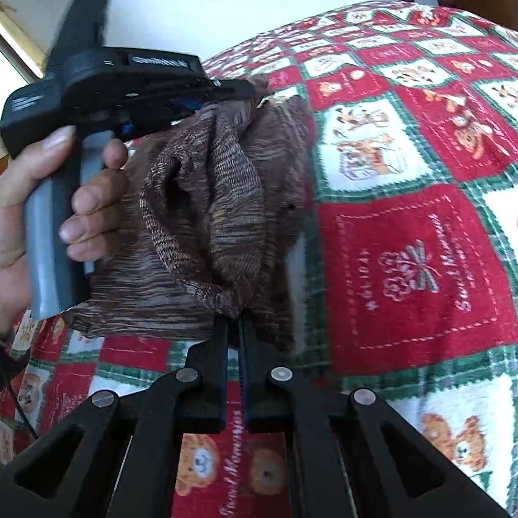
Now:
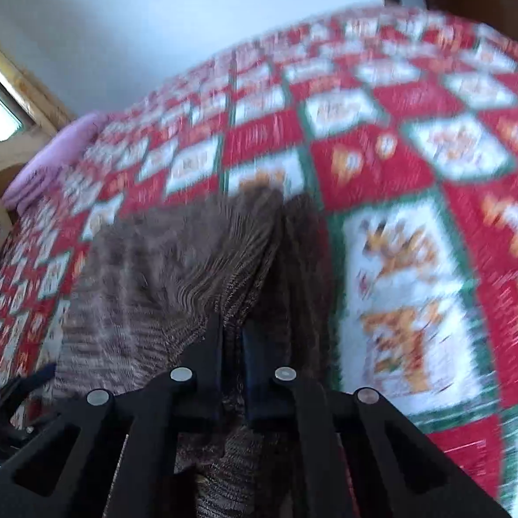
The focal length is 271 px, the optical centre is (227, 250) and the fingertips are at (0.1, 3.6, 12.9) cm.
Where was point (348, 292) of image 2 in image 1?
[325, 136]
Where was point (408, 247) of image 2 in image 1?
[369, 116]
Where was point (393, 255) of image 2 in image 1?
[359, 121]
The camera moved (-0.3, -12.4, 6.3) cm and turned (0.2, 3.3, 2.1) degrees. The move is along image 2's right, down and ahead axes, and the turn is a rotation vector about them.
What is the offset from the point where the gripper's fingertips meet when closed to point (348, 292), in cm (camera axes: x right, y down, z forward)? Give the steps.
In image 1: (325, 136)
Lens distortion: too large to triangulate
Depth: about 14.9 cm
Right of the camera: about 7.2 cm
Down from the camera: about 2.5 cm
From the fingertips = (right, down, depth) - fingertips = (7.2, 2.5, 14.9) - (0.1, 3.6, 12.9) = (7.1, -1.1, 2.0) cm
Would closing now pinch that exact spot? no
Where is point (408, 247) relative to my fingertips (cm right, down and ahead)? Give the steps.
In image 1: (369, 116)
Lens distortion: too large to triangulate
Depth: about 14.4 cm
Right of the camera: about 11.5 cm
Down from the camera: about -0.2 cm
From the fingertips = (right, down, depth) - fingertips = (11.5, -0.2, 14.4) - (0.1, 3.6, 12.9) = (11.4, -3.8, 1.5) cm
Would closing now pinch that exact spot? no
